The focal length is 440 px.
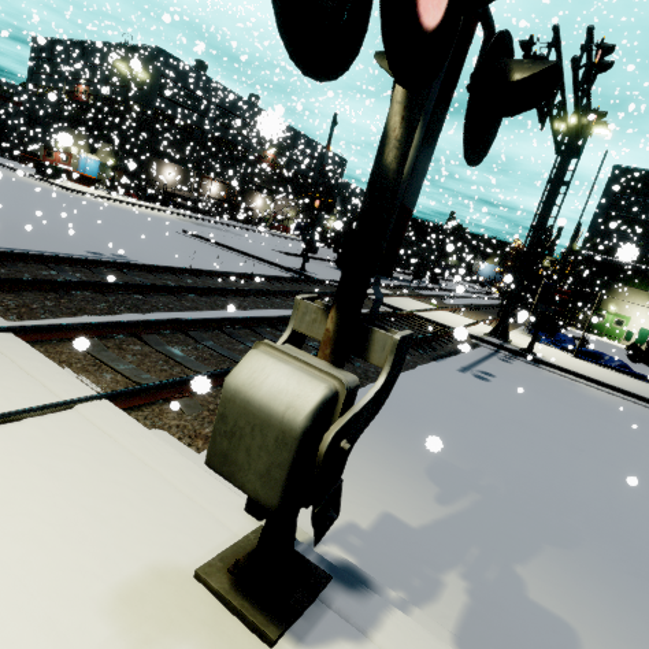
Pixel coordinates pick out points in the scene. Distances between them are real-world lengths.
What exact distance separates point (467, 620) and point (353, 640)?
4.23 feet

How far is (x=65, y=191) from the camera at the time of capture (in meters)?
31.5

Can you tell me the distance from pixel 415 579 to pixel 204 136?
2233 inches

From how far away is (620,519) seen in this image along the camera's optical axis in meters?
6.03

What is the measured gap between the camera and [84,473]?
11.7ft

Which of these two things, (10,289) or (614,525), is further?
(10,289)

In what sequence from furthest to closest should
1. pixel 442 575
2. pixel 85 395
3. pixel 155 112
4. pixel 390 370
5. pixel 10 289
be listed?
pixel 155 112 → pixel 10 289 → pixel 85 395 → pixel 442 575 → pixel 390 370

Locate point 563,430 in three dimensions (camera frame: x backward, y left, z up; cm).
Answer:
(-933, -513, -228)

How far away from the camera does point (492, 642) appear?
341 cm

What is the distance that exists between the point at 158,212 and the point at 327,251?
2237cm

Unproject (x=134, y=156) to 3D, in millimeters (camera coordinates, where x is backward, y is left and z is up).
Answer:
(-46822, 20108, 17827)

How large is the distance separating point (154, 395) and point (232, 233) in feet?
111

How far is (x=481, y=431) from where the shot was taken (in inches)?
309

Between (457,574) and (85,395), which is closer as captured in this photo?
(457,574)

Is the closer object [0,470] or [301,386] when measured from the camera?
[301,386]

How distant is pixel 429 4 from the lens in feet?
5.52

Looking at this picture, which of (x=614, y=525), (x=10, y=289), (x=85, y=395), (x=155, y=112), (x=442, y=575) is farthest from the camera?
(x=155, y=112)

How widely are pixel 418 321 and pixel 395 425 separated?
11.4 metres

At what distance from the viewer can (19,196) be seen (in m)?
21.5

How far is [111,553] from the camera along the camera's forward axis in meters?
2.91

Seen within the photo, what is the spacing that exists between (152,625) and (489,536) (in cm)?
364

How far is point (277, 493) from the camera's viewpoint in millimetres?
2160

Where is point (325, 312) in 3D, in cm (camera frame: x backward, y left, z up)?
(-271, -1, 7)
